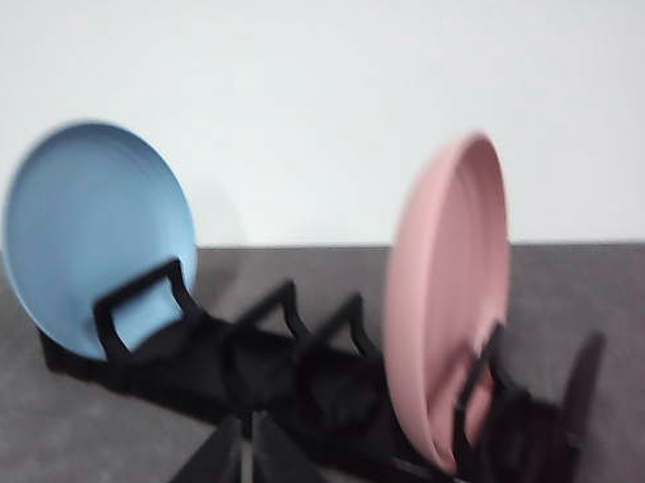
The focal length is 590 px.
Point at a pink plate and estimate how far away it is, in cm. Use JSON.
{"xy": [446, 292], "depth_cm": 38.9}
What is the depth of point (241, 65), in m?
0.675
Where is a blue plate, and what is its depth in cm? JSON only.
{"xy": [95, 207], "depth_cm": 50.8}
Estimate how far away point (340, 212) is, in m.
0.726
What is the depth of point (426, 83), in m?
0.655
